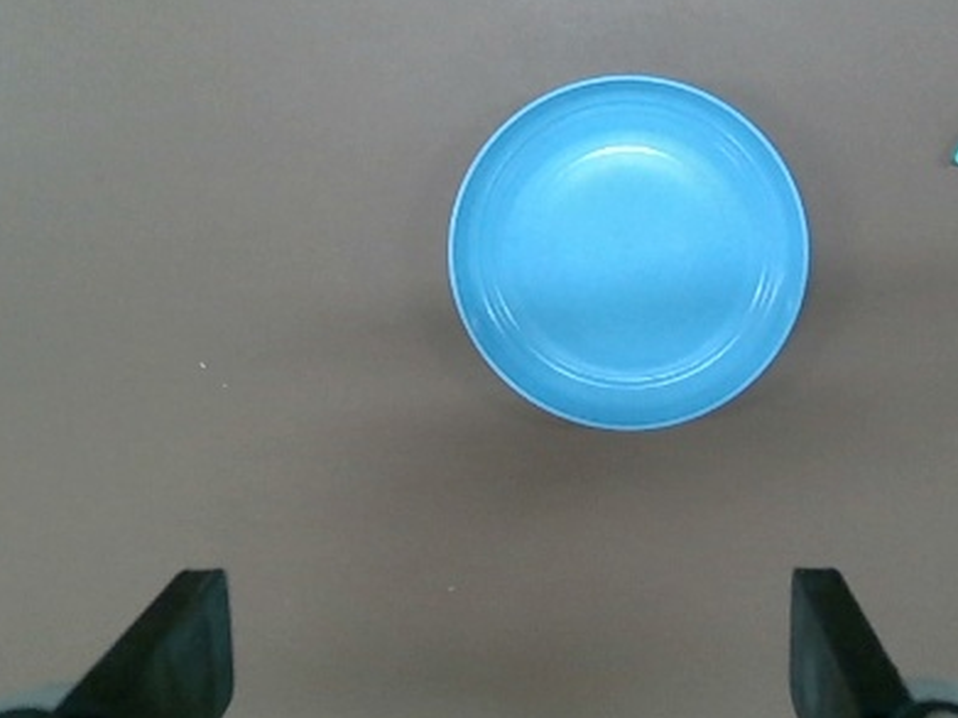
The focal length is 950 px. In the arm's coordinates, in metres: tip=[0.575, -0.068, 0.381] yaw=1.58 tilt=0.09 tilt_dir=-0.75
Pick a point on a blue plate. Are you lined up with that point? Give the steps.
Blue plate: at (628, 256)
Where the gripper would land: (598, 236)
Offset right in the picture ≈ 0.017 m
Offset up in the picture ≈ -0.012 m
Picture right, in the arm's axes = (cos(yaw), sin(yaw)) = (cos(1.58), sin(1.58)) = (-0.009, 1.000)
Picture up, in the arm's axes = (-sin(yaw), cos(yaw)) = (-1.000, -0.009)
Move = offset right × picture right + offset up × picture up = 0.017 × (-0.009, 1.000) + (-0.012) × (-1.000, -0.009) = (0.012, 0.017) m
New position = tip + move = (0.575, -0.068) + (0.012, 0.017) = (0.587, -0.051) m
Length of the move = √(0.012² + 0.017²) = 0.021 m
Lined up (within 0.02 m)? 0.021 ≥ 0.02, so no
